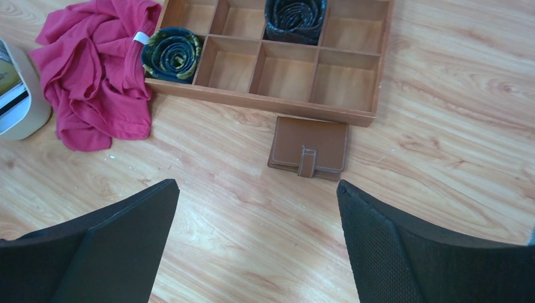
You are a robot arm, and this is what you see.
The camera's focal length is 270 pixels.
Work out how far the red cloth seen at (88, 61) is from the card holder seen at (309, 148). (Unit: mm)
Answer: 375 millimetres
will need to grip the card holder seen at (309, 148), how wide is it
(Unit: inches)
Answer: 4.0 inches
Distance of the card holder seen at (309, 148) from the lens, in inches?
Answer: 15.0 inches
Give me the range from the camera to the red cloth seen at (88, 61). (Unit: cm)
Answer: 42.9 centimetres
